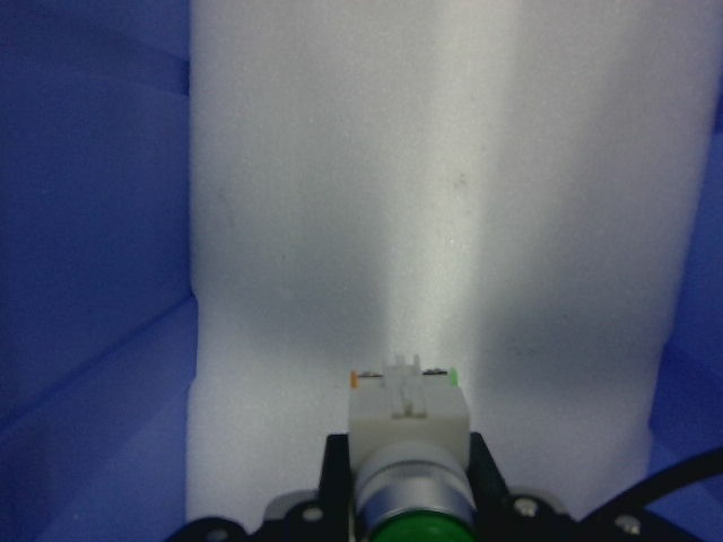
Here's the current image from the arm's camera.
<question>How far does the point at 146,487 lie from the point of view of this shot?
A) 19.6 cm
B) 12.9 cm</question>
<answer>A</answer>
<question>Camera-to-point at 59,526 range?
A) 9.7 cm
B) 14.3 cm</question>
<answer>B</answer>
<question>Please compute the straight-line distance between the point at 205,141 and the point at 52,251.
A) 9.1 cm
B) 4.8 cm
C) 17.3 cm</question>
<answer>A</answer>
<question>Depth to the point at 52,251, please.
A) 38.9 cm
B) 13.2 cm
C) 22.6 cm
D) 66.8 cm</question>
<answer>B</answer>
